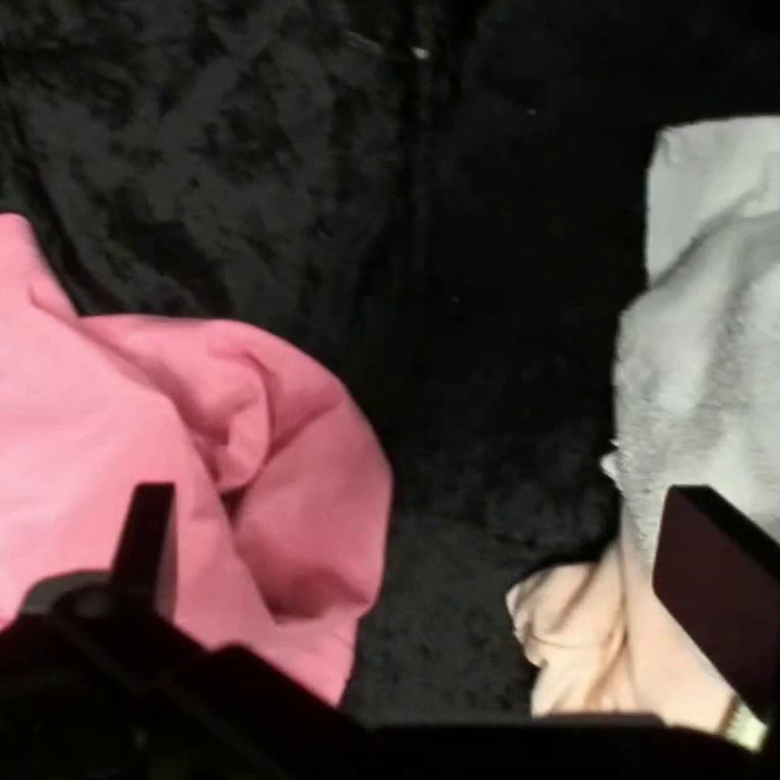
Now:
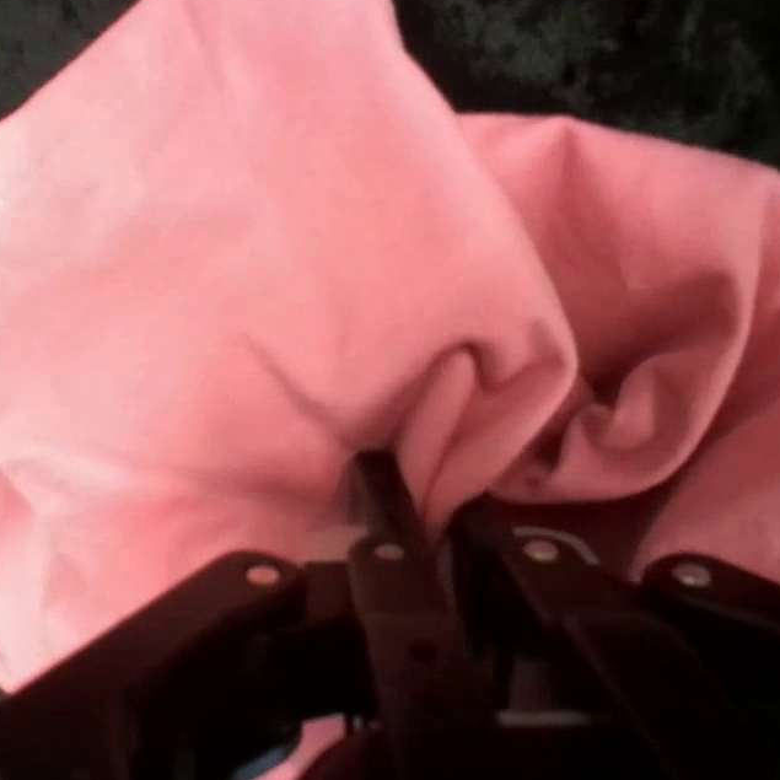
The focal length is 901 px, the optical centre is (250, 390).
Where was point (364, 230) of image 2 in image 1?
[53, 377]
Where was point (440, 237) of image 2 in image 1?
[84, 379]
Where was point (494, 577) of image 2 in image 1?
on the gripper
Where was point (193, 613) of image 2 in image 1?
on the gripper
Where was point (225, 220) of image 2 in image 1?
out of view
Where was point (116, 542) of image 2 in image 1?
out of view
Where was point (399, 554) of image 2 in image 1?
on the gripper
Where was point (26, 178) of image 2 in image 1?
out of view
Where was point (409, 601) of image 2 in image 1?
on the gripper
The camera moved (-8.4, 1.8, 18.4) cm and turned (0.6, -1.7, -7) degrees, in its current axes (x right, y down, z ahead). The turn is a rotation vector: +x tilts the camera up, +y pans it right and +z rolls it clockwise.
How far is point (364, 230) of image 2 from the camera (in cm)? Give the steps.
Match in image 1: (53, 377)
Lens distortion: small
With the camera's turn undone = (53, 377) rotated by (-0.6, 1.7, 7) degrees = (83, 364)
Parallax in x = 83 − 364 = -281 px
Pixels from centre = 83 − 250 = -167 px
Depth = (focal length × move right − pixels from centre × move ahead) ÷ parallax = (901 × (-8.4) − (-167) × 18.4) ÷ (-281) = (-7568.4 − (-3072.8)) ÷ (-281) = -4495.6 ÷ (-281) = 16.0 cm
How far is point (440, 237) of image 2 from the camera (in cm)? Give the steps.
Match in image 1: (84, 379)
Lens distortion: small
With the camera's turn undone = (84, 379) rotated by (-0.6, 1.7, 7) degrees = (113, 370)
Parallax in x = 113 − 440 = -327 px
Pixels from centre = 113 − 250 = -137 px
Depth = (focal length × move right − pixels from centre × move ahead) ÷ parallax = (901 × (-8.4) − (-137) × 18.4) ÷ (-327) = (-7568.4 − (-2520.8)) ÷ (-327) = -5047.6 ÷ (-327) = 15.4 cm
